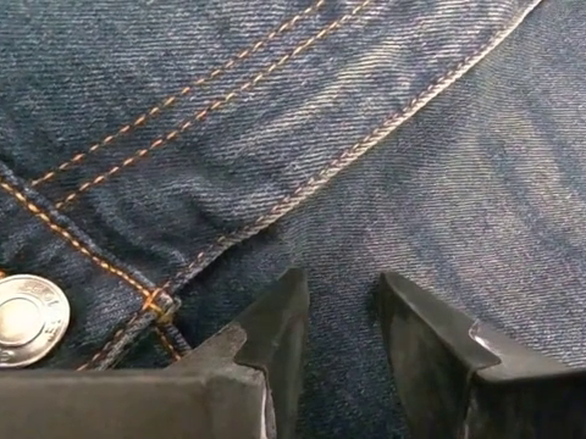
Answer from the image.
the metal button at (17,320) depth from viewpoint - 0.087 m
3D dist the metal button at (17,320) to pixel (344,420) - 0.082 m
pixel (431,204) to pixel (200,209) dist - 0.068 m
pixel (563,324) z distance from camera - 0.117 m
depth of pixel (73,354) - 0.090 m
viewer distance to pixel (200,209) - 0.100 m
